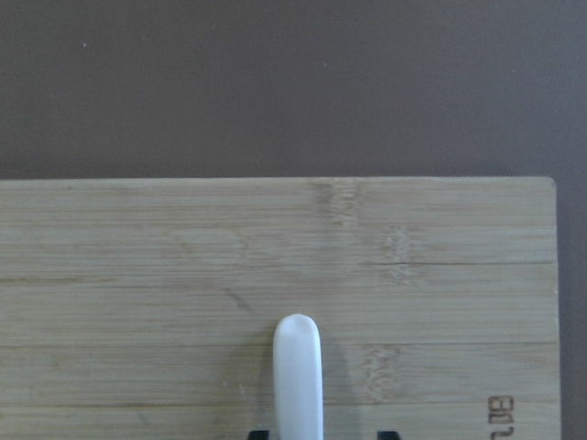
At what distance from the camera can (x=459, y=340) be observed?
0.16 meters

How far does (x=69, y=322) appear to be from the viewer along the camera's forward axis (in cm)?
16.1

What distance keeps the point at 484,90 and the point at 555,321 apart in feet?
0.32

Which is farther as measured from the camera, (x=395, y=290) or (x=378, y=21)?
(x=378, y=21)

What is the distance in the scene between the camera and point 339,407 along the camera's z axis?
161 mm

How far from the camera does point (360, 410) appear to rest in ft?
0.53

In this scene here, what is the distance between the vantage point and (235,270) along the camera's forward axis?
0.16m

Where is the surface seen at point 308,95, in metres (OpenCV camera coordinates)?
(0.006, -0.053, 0.183)

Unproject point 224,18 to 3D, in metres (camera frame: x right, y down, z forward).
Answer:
(-0.030, -0.086, 0.184)

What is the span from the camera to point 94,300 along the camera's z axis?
16.2cm

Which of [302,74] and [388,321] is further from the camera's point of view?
[302,74]

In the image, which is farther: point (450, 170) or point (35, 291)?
point (450, 170)

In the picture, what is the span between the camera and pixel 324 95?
0.599 feet

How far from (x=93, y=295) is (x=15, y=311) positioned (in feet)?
0.10

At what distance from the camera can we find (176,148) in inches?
7.14

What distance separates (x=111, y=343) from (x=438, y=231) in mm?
131

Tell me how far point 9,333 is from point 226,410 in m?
0.09

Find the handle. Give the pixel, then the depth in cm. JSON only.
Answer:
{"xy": [298, 377], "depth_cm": 14.7}
